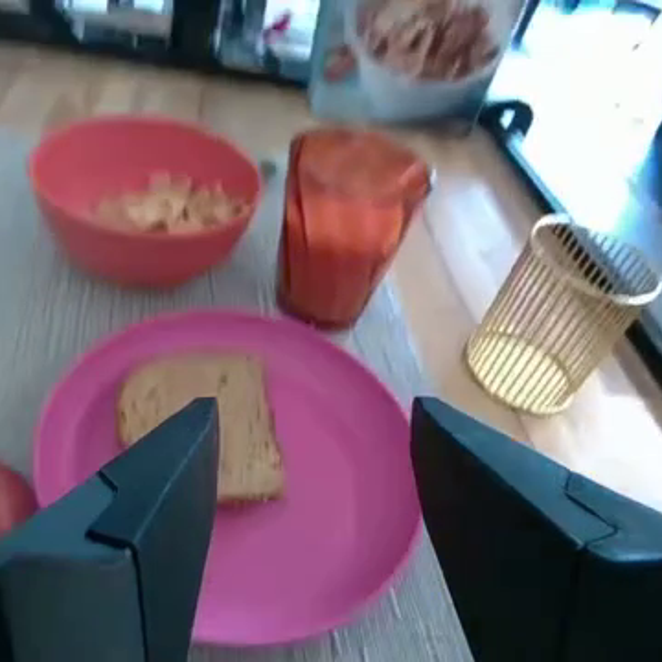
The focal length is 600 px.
1. What's the straight-line gap from fingertip to the brown toast slice at (x=171, y=379)?
9.9 in
2. Compute the depth of the plate at (x=309, y=550) in camera coordinates.
11.7 in
3. Given the wrist camera frame, should the end effector be moved up or down to point directly at the plate at (x=309, y=550)?
down
